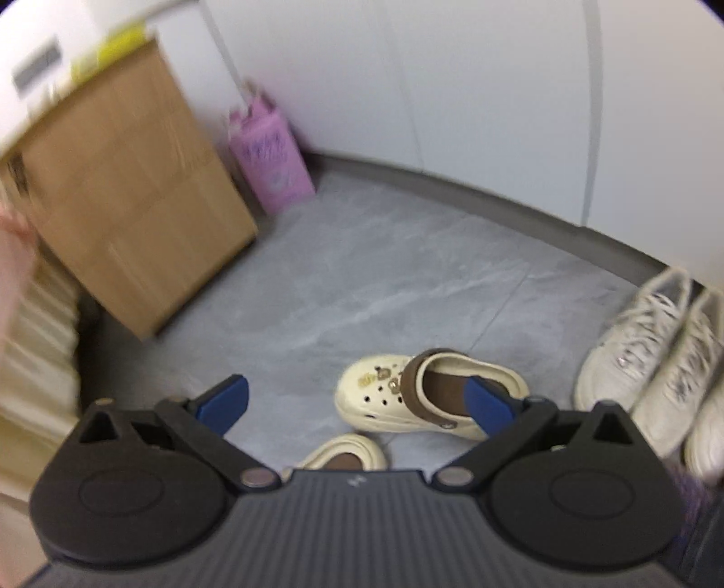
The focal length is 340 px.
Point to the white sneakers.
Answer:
(652, 362)

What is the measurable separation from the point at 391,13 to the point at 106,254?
2.294ft

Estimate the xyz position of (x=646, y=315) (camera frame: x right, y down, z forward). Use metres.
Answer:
(0.374, 0.020, 0.317)

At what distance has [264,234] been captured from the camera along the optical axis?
794 mm

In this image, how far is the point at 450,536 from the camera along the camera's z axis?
4.5cm

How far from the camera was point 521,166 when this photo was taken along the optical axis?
472mm

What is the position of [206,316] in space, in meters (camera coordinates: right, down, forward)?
(-0.328, 0.035, 0.667)

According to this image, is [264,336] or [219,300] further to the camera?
[219,300]

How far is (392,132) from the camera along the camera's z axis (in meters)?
0.65

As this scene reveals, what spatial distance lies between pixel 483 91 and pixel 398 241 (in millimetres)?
328

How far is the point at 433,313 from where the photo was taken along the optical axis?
516 millimetres

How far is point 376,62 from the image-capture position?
1.717 feet

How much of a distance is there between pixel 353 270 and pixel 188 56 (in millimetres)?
885

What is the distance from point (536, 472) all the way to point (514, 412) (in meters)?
0.03

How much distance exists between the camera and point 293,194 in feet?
2.93

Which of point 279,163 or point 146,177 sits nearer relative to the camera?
point 146,177

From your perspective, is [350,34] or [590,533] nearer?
[590,533]

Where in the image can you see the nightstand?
(131, 203)

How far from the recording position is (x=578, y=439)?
0.07 m
